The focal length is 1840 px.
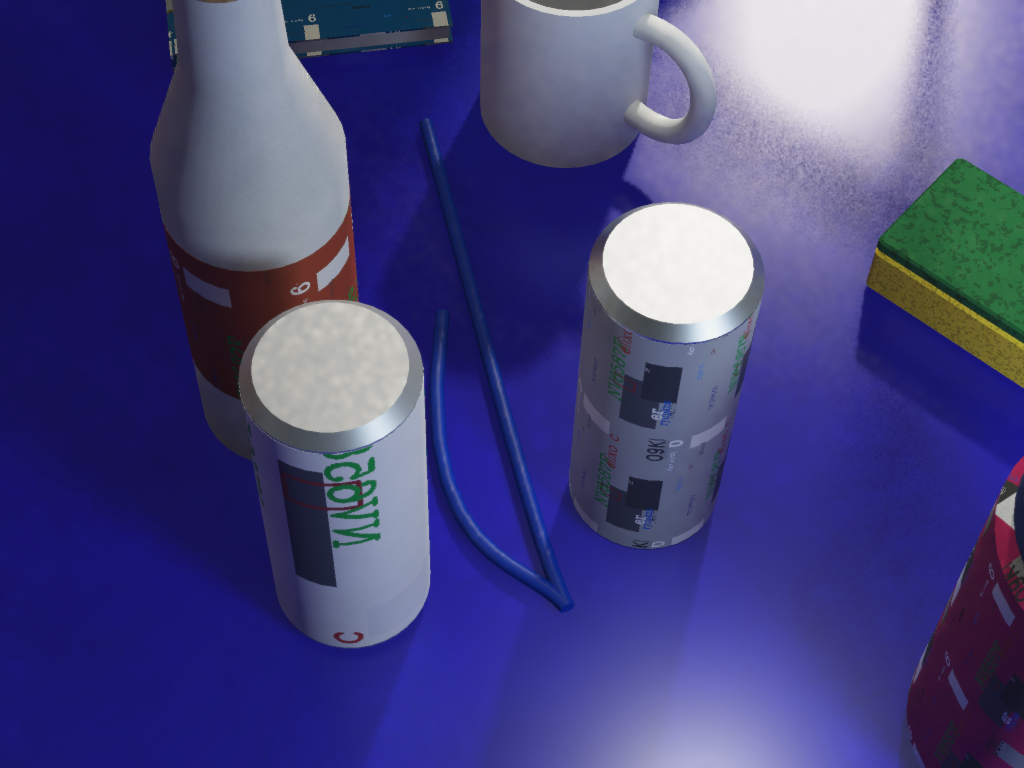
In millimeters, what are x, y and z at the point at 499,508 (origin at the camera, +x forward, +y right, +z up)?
(657, -4, -44)

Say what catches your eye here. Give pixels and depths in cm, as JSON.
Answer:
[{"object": "mug", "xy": [582, 78], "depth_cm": 70.2}]

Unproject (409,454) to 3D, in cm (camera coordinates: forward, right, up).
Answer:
(54.0, -3.0, -2.1)

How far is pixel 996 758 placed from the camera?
1.804 ft

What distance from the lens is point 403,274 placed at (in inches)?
28.09

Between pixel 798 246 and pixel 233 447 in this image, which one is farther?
pixel 798 246

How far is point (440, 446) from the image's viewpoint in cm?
66.4

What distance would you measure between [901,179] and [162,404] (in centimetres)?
30.7

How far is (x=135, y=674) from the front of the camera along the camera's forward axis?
2.028 ft

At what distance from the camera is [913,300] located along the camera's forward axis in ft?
2.293

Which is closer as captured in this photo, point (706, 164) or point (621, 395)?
point (621, 395)

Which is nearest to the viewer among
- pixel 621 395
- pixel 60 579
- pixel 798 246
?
pixel 621 395

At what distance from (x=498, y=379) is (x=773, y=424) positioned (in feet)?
0.336

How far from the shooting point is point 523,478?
657mm

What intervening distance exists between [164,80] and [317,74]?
63 millimetres

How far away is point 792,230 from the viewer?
730mm

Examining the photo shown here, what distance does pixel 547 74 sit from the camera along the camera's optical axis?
70.1 centimetres

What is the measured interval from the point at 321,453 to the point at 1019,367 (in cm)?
29.3
